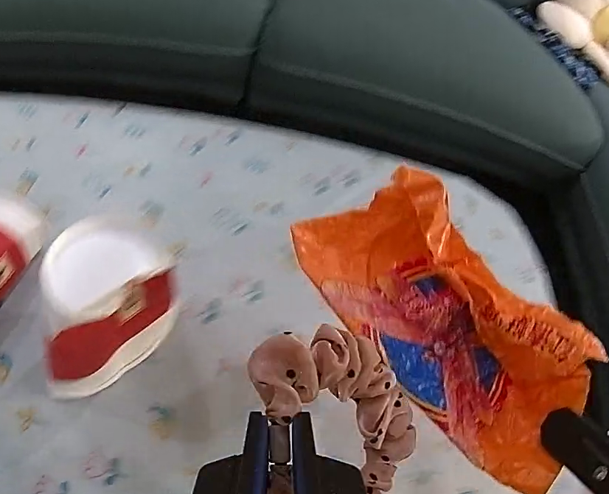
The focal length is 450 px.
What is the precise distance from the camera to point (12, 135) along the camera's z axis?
0.963 ft

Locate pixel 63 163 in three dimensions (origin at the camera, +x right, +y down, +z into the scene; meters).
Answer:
(-0.172, -0.065, 0.293)

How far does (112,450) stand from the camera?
0.662ft

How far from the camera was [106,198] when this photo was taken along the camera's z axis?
0.287 meters

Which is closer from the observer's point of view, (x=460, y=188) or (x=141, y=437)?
(x=141, y=437)

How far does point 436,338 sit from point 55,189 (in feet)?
0.852

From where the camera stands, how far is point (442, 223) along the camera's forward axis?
17.9cm

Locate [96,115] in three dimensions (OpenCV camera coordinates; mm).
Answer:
(-163, -110, 327)

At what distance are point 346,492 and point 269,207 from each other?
0.252 metres

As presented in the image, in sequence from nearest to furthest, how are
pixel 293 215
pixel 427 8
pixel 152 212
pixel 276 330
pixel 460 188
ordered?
pixel 276 330, pixel 152 212, pixel 293 215, pixel 460 188, pixel 427 8

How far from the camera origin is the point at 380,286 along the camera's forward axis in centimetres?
18.0

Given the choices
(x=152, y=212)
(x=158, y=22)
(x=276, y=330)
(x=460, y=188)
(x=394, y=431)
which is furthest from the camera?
(x=158, y=22)

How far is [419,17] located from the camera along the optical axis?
28.39 inches

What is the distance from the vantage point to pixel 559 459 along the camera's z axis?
0.131m

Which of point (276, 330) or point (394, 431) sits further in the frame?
point (276, 330)

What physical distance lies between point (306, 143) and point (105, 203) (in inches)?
6.64

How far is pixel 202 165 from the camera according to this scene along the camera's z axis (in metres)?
0.325

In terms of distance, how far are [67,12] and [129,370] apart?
61.7 centimetres

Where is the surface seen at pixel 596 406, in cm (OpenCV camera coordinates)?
(54.0, 26.9, 66.6)

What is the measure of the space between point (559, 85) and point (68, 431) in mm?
977

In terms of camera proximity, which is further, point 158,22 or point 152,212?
point 158,22

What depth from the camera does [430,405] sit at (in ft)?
0.526

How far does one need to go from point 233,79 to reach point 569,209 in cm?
70.3
